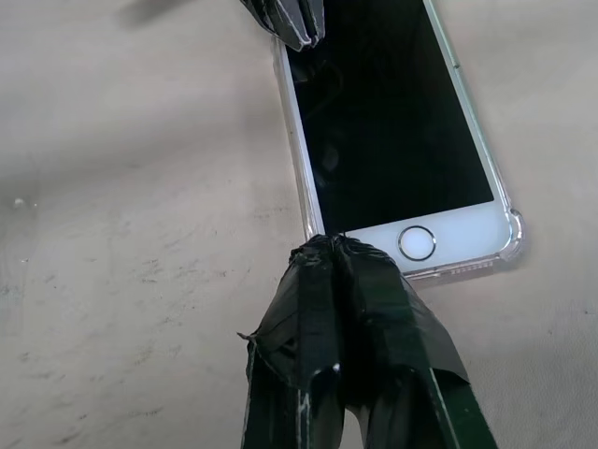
**Question:** I'm trying to tell which is farther from the camera, the home button at pixel 417,243 or the spot at pixel 238,96.
**Answer:** the spot at pixel 238,96

**Question:** distance from camera to the spot at pixel 400,302?
**Answer:** 6.6 centimeters

**Question:** What distance separates the home button at pixel 417,243 from the spot at pixel 117,398?
**Answer:** 10.0 centimeters

**Question:** Compared with the spot at pixel 117,398, is the spot at pixel 197,80 farther from the camera? Reply YES or NO.
**Answer:** YES

